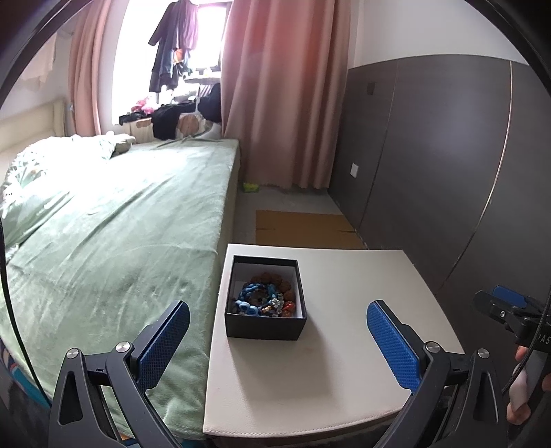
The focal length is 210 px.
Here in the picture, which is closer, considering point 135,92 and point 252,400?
point 252,400

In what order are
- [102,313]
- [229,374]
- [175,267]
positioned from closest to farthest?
[229,374] → [102,313] → [175,267]

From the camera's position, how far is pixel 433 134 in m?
0.623

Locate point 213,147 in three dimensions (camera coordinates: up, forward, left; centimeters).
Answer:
(55.8, 116.7, 38.5)

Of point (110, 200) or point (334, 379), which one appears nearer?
point (334, 379)

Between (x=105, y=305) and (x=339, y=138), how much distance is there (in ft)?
5.789

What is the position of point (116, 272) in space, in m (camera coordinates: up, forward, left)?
(-0.063, 0.317, 0.306)

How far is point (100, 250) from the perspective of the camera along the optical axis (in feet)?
1.173

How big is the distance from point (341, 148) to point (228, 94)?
3.142 feet

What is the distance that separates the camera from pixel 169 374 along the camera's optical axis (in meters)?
0.203

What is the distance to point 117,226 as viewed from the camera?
0.439 meters

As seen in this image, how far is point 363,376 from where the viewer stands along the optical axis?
8.99 inches

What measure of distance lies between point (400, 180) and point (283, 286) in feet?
2.953

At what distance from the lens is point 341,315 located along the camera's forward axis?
319 mm

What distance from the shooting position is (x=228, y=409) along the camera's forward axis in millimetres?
181

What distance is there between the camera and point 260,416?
180 mm

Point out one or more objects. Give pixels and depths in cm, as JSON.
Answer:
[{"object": "black box", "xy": [264, 323], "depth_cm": 24.5}, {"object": "green bed", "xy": [120, 223], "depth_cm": 44.9}]

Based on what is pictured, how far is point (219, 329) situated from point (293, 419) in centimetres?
15.9
